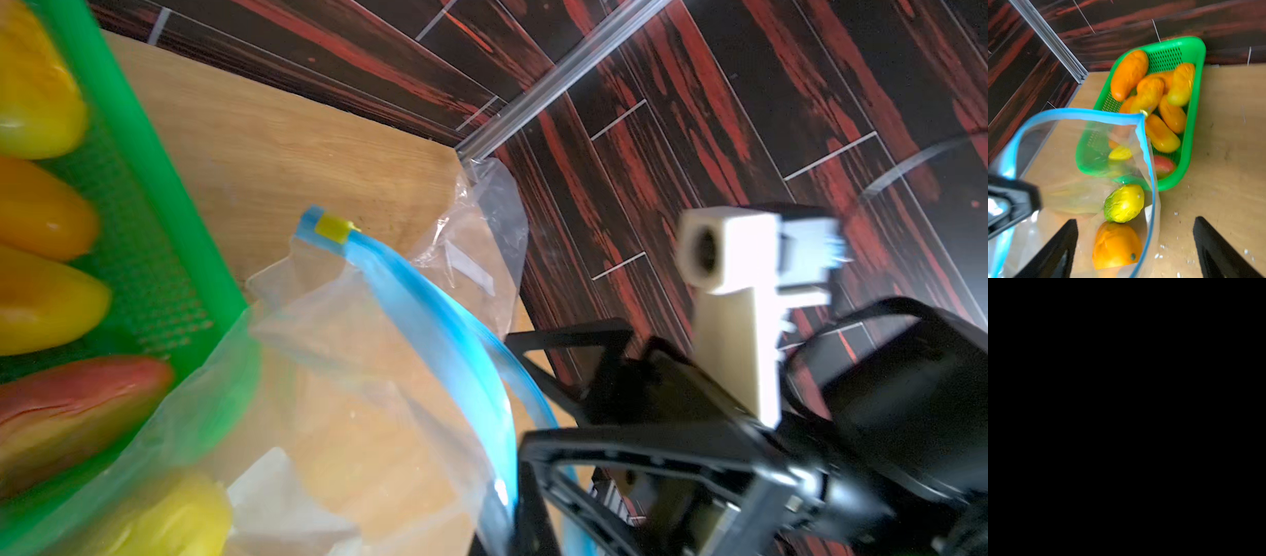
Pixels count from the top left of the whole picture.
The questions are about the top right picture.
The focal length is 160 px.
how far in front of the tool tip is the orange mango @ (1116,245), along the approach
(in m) About 0.086 meters
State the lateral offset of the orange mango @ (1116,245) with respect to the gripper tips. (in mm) Left by 25 millimeters
